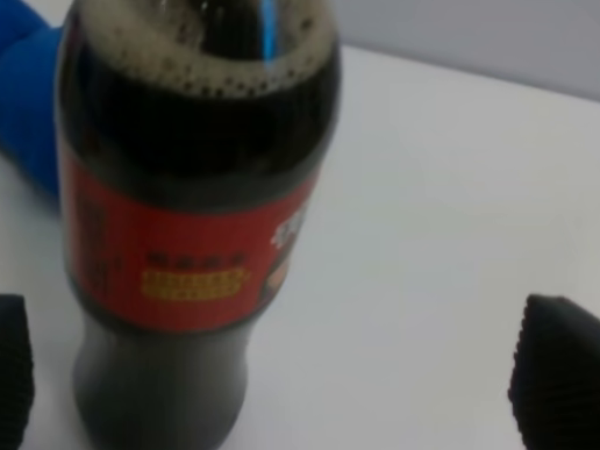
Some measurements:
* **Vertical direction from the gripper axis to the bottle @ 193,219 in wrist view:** Up.
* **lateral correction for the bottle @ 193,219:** Left.
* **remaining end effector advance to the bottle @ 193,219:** 0.027 metres.
